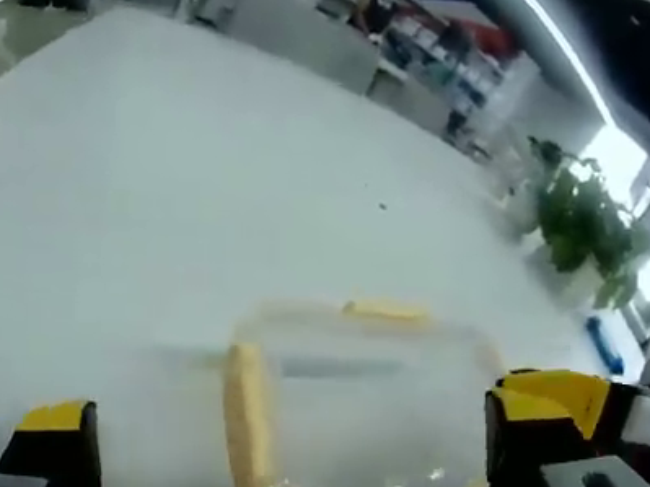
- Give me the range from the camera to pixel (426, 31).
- Estimated at 385.8cm.
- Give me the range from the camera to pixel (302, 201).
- Estimated at 37.2cm.
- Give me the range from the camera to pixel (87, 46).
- Estimated at 39.8cm.
